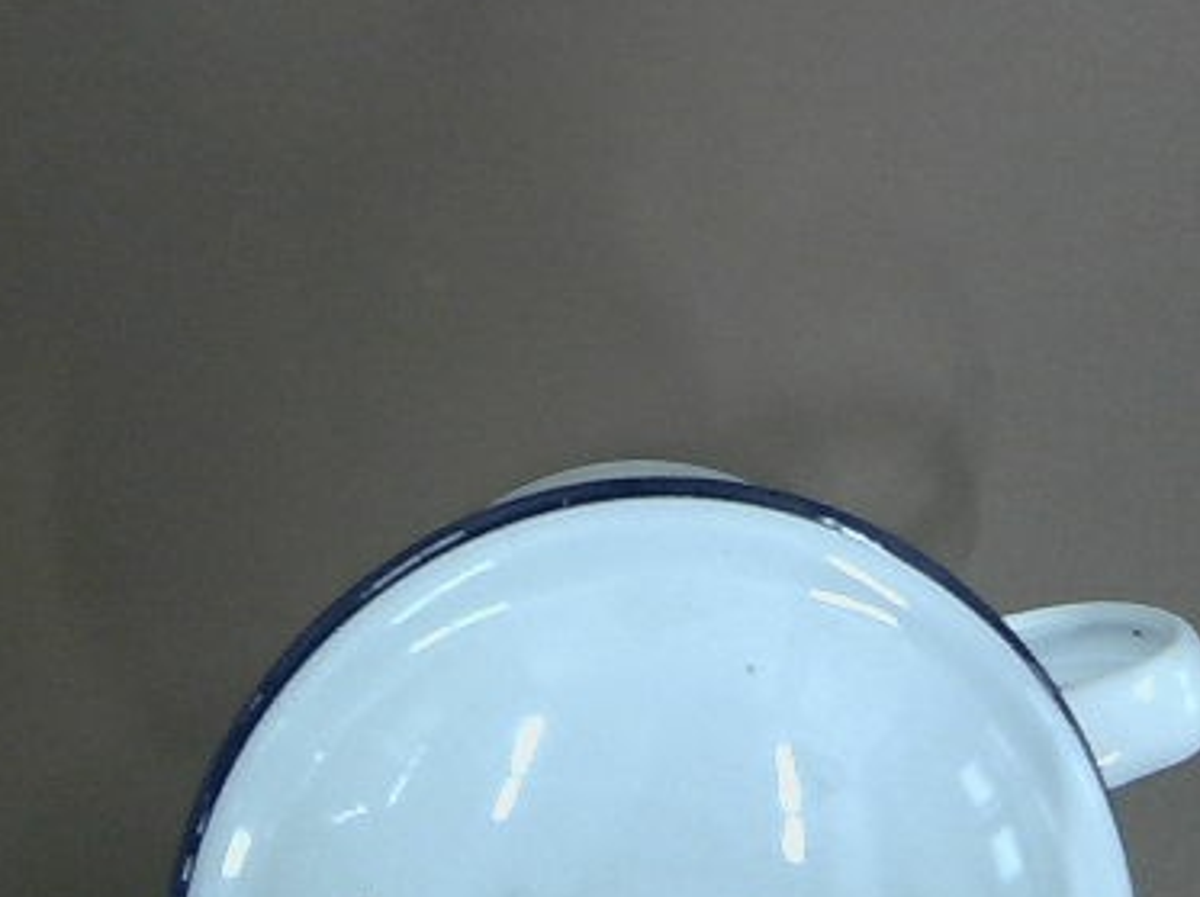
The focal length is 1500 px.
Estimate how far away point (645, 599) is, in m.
0.168
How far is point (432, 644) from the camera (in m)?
0.167
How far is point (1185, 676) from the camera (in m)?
0.206
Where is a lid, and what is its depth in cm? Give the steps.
Position in the image: (673, 757)
Edge pixels: (223, 758), (1085, 758)
Apparent span = 1085 - 223 = 862 px
Real span: about 9.7 cm
Distance from the camera = focal length * real span / apparent span = 1500 * 9.7 / 862 = 16.9 cm
